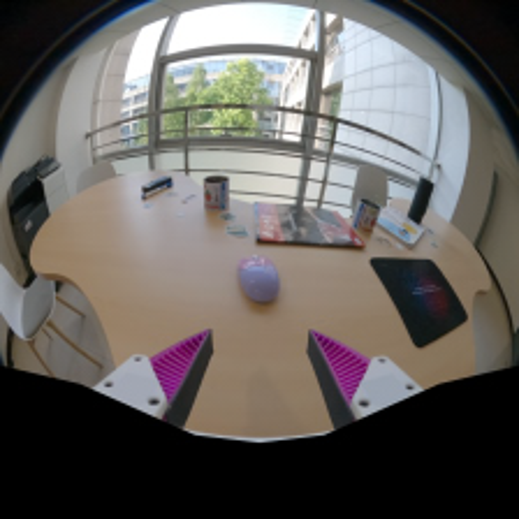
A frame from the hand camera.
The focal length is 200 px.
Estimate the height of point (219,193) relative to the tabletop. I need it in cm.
It's 5.2 cm up.
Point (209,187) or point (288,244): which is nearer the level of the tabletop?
It's point (288,244).
